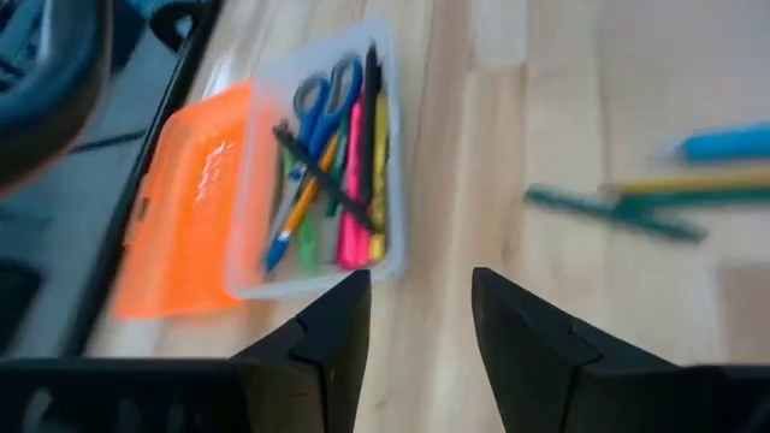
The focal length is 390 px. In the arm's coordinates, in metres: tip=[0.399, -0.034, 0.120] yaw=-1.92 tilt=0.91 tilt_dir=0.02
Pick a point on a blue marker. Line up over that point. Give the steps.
Blue marker: at (726, 143)
Spot straight below the gripper: (506, 353)
Offset right in the picture ≈ 0.123 m
Offset up in the picture ≈ 0.088 m
Picture right, in the arm's axes = (cos(yaw), sin(yaw)) = (cos(-1.92), sin(-1.92)) = (-0.342, -0.940)
Picture up, in the arm's axes = (-sin(yaw), cos(yaw)) = (0.940, -0.342)
Move = offset right · picture right + offset up · picture up = 0.123 · (-0.342, -0.940) + 0.088 · (0.940, -0.342) = (0.041, -0.146) m
New position = tip + move = (0.399, -0.034) + (0.041, -0.146) = (0.440, -0.180) m
Distance to move = √(0.041² + (-0.146)²) = 0.152 m
Lined up before the move (within 0.02 m)? 0.152 ≥ 0.02, so no
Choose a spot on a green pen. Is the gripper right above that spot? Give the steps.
Green pen: at (610, 209)
Spot straight below the gripper: (506, 353)
Offset right in the picture ≈ 0.067 m
Offset up in the picture ≈ 0.069 m
Picture right, in the arm's axes = (cos(yaw), sin(yaw)) = (cos(-1.92), sin(-1.92)) = (-0.342, -0.940)
Picture up, in the arm's axes = (-sin(yaw), cos(yaw)) = (0.940, -0.342)
Move = offset right · picture right + offset up · picture up = 0.067 · (-0.342, -0.940) + 0.069 · (0.940, -0.342) = (0.042, -0.087) m
New position = tip + move = (0.399, -0.034) + (0.042, -0.087) = (0.441, -0.121) m
Distance to move = √(0.042² + (-0.087)²) = 0.097 m
Lined up (within 0.02 m)? 0.097 ≥ 0.02, so no
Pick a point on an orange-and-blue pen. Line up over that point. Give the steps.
Orange-and-blue pen: at (295, 217)
Spot straight below the gripper: (506, 353)
Offset right in the picture ≈ -0.133 m
Offset up in the picture ≈ 0.100 m
Picture right, in the arm's axes = (cos(yaw), sin(yaw)) = (cos(-1.92), sin(-1.92)) = (-0.342, -0.940)
Picture up, in the arm's axes = (-sin(yaw), cos(yaw)) = (0.940, -0.342)
Move = offset right · picture right + offset up · picture up = -0.133 · (-0.342, -0.940) + 0.100 · (0.940, -0.342) = (0.139, 0.091) m
New position = tip + move = (0.399, -0.034) + (0.139, 0.091) = (0.538, 0.057) m
Distance to move = √(0.139² + 0.091²) = 0.166 m
Lined up before the move (within 0.02 m)? 0.166 ≥ 0.02, so no
